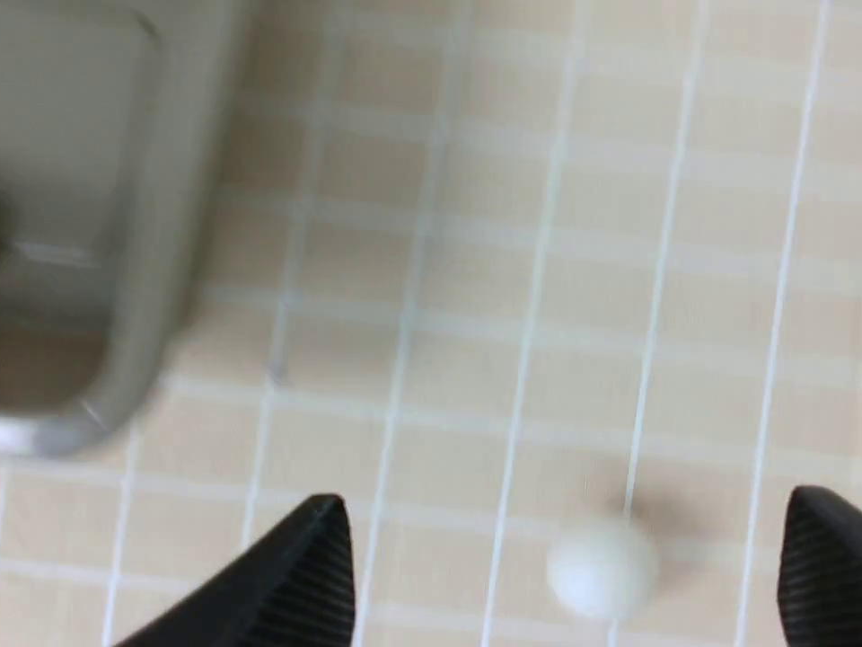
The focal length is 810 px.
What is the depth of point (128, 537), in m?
0.311
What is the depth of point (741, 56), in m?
0.322
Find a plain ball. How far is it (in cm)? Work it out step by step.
Pixel: (603, 555)
Opposite edges: (547, 569), (658, 569)
Size in pixels = 658 − 547 = 111 px
Actual size ≈ 4.2 cm
Depth = focal length × actual size ÷ size in pixels = 810 × 4.2 ÷ 111 = 30.6 cm
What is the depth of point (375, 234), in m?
0.316
